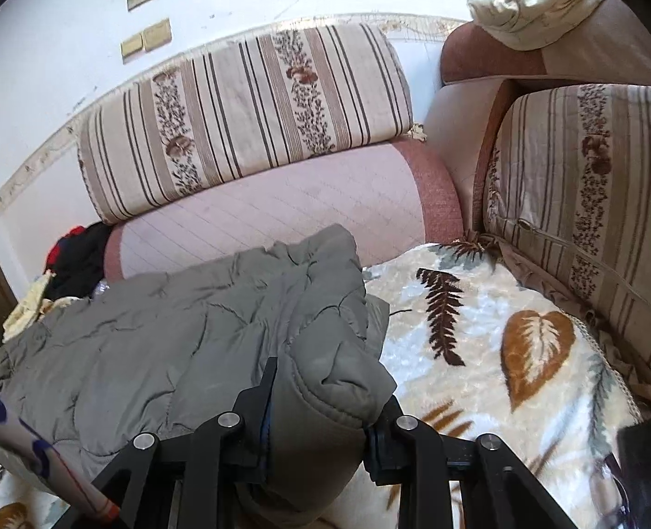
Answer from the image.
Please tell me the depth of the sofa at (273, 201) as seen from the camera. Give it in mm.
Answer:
514
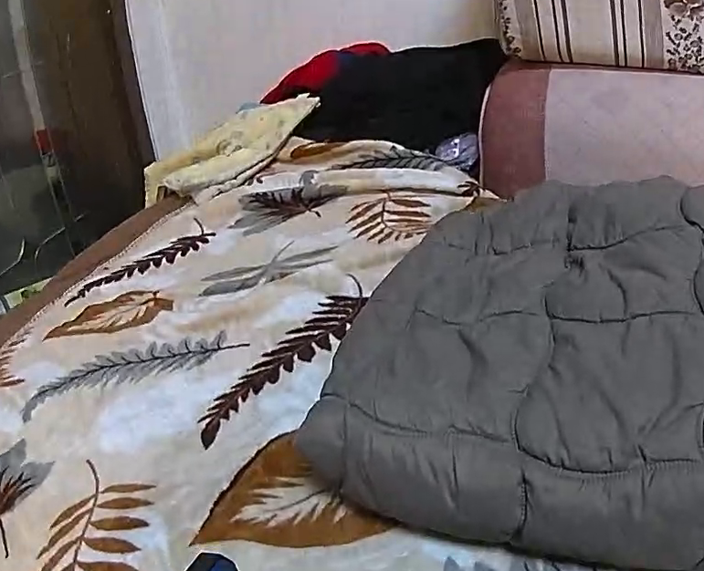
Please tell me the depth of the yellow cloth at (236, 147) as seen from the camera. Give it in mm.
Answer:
991
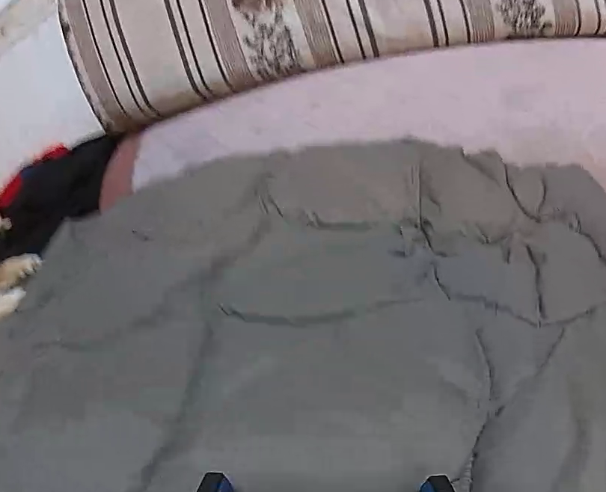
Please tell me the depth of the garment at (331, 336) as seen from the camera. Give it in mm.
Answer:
167
